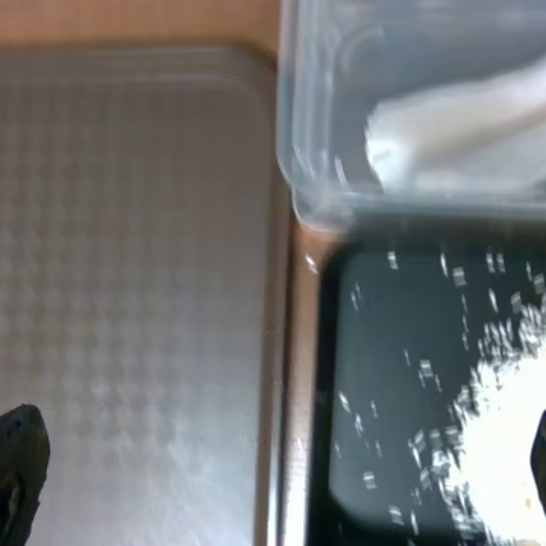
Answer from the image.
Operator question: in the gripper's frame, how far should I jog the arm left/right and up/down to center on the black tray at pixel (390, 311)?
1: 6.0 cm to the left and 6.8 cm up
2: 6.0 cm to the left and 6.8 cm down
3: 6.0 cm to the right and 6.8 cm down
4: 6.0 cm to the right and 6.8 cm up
3: 6.0 cm to the right and 6.8 cm down
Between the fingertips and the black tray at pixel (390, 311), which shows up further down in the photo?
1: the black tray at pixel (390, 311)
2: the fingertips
2: the fingertips
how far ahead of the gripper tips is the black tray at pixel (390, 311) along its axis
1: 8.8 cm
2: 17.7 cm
2: 17.7 cm
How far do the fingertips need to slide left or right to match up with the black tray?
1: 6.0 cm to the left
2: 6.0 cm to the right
2: 6.0 cm to the right
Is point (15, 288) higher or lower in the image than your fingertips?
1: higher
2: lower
1: higher
